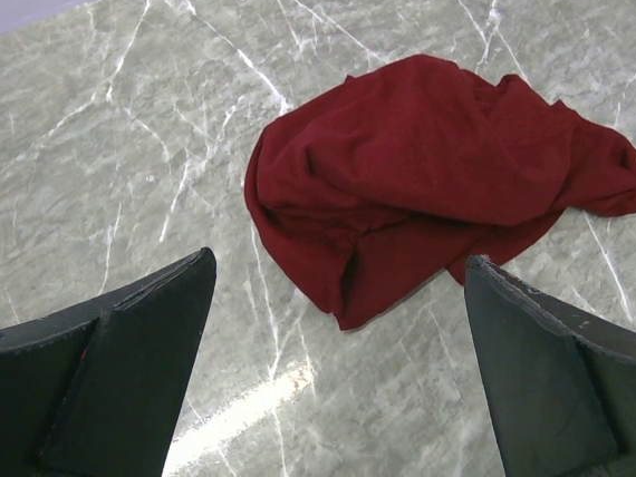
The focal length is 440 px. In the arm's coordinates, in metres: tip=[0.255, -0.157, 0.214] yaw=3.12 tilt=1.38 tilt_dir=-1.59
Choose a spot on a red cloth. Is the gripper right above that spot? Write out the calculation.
Red cloth: at (420, 165)
Where the gripper would land: (347, 364)
Error right in the picture ≈ 0.051 m
Error up in the picture ≈ 0.127 m
Picture right, in the arm's axes = (cos(yaw), sin(yaw)) = (cos(3.12), sin(3.12)) = (-1.000, 0.022)
Picture up, in the arm's axes = (-sin(yaw), cos(yaw)) = (-0.022, -1.000)
Move = error right × picture right + error up × picture up = 0.051 × (-1.000, 0.022) + 0.127 × (-0.022, -1.000) = (-0.054, -0.126) m
New position = tip + move = (0.255, -0.157) + (-0.054, -0.126) = (0.201, -0.283) m
Length of the move = √((-0.054)² + (-0.126)²) = 0.137 m
Lined up (within 0.02 m)? 0.137 ≥ 0.02, so no
